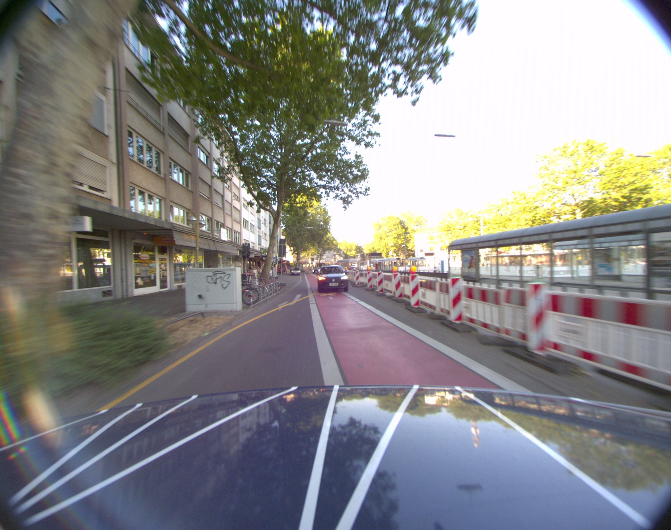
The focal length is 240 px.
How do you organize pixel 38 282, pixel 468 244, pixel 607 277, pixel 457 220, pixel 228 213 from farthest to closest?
pixel 457 220 > pixel 228 213 > pixel 607 277 > pixel 468 244 > pixel 38 282

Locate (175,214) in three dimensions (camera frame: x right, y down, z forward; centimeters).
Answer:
(-1112, -363, 1625)

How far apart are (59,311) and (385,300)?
31.2 feet

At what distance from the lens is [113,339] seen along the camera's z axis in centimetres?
330

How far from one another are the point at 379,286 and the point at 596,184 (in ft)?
124

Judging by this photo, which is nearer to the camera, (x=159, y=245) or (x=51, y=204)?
(x=51, y=204)

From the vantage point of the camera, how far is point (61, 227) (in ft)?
9.96

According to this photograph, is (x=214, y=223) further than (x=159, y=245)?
Yes

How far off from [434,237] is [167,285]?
6363 cm

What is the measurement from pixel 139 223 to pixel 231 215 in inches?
732

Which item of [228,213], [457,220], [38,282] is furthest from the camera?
[457,220]

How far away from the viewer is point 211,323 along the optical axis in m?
6.95

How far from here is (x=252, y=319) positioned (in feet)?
25.5

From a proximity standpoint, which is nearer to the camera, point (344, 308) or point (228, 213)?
point (344, 308)

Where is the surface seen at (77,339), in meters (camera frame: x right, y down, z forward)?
(-3.24, 0.90, 2.94)

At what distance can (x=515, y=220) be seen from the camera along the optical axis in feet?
163

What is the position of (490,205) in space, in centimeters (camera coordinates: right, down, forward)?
(3504, -1410, 5369)

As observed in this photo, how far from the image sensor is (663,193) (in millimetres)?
26929

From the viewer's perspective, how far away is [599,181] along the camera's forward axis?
28.3 metres

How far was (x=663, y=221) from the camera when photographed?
6.71 m

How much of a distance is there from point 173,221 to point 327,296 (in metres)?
11.5

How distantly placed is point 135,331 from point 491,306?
6.15 metres

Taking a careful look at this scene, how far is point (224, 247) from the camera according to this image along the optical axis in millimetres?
17821
